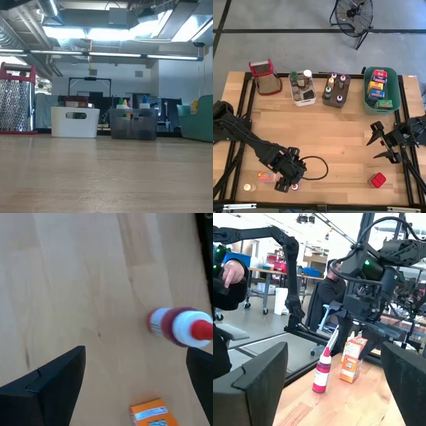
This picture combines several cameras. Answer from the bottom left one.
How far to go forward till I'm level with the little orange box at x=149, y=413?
about 6.8 cm

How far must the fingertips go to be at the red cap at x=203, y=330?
about 5.3 cm

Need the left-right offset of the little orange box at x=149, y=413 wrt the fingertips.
right: 2.5 cm

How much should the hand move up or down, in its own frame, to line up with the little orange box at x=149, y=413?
down: 11.3 cm

